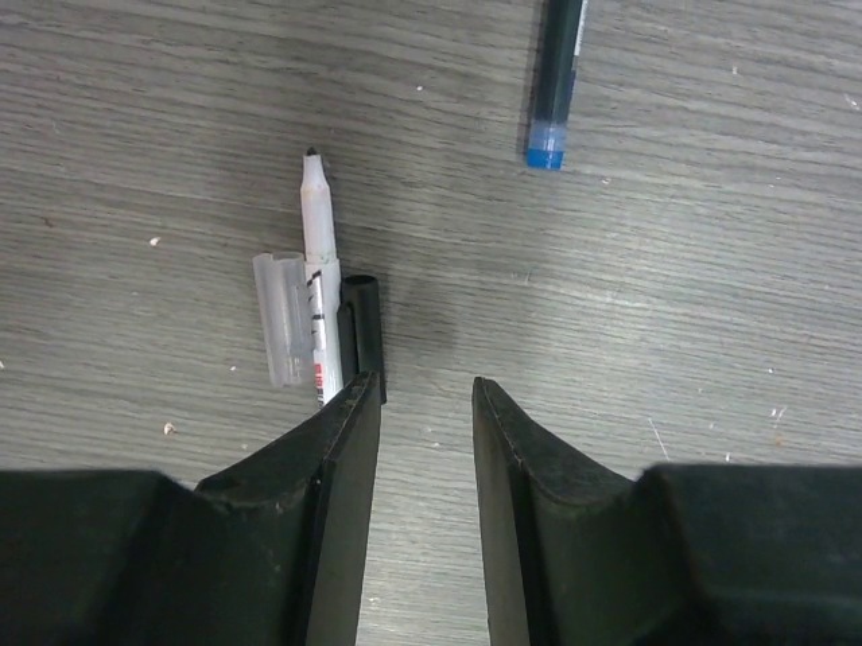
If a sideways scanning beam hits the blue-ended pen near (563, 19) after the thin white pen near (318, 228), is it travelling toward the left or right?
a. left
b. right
b

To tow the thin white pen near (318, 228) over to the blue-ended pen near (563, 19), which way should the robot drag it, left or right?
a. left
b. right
b

